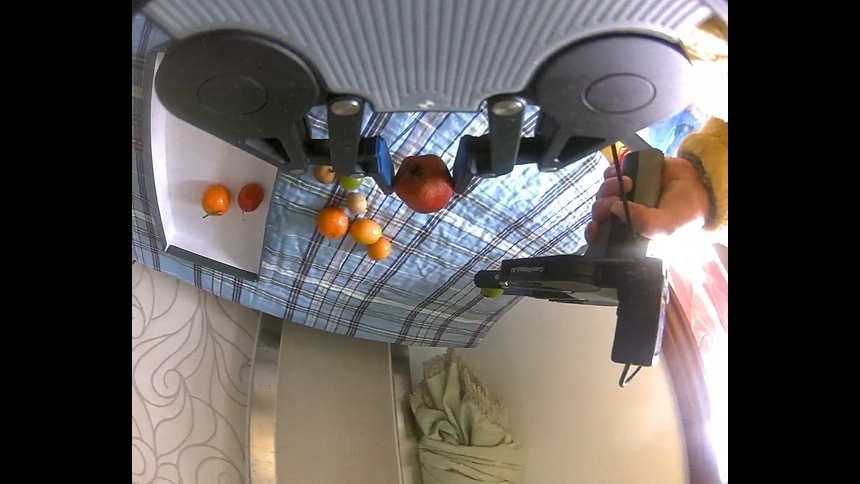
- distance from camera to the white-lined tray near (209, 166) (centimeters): 23
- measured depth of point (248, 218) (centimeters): 30
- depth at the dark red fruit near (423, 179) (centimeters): 13
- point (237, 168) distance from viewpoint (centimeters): 25
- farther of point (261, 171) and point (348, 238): point (348, 238)
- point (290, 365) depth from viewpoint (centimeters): 51
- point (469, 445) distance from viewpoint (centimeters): 52
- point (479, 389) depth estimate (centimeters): 55
